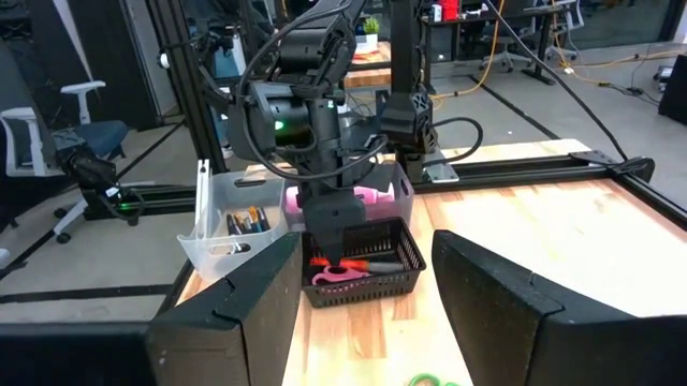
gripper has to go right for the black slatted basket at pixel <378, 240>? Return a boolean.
True
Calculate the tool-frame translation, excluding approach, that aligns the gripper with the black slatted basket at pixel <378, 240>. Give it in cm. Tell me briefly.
Go 4.2 centimetres to the right and 19.2 centimetres down.
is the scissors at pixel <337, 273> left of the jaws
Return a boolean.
True
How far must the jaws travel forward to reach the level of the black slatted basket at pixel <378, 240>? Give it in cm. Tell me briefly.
That'd be 35.5 centimetres.
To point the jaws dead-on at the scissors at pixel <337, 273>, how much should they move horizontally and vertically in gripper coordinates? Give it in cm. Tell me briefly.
Shift 1.6 centimetres to the left and 20.4 centimetres down.
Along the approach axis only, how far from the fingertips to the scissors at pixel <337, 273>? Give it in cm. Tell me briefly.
The scissors at pixel <337, 273> are 28.8 centimetres ahead.
